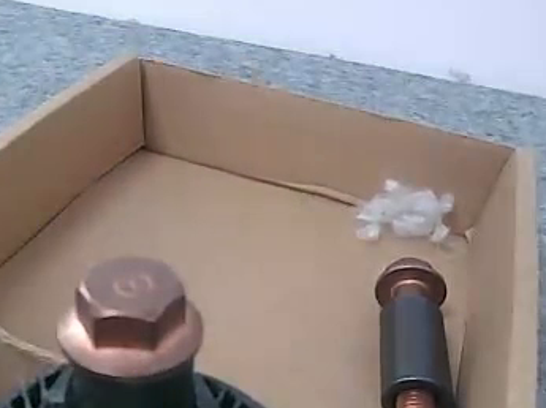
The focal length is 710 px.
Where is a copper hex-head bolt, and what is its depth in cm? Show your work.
Location: (418, 396)
Opposite edges: (382, 375), (448, 371)
Size in pixels = sqrt((448 - 382)^2 + (375 - 371)^2) = 66 px
Real size ≈ 1.7 cm
Depth = focal length * real size / size in pixels = 710 * 1.7 / 66 = 18.3 cm
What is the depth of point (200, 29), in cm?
43.8
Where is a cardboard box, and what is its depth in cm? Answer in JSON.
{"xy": [228, 181], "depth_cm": 28.5}
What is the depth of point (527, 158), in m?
0.232
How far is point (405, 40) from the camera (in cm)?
39.9
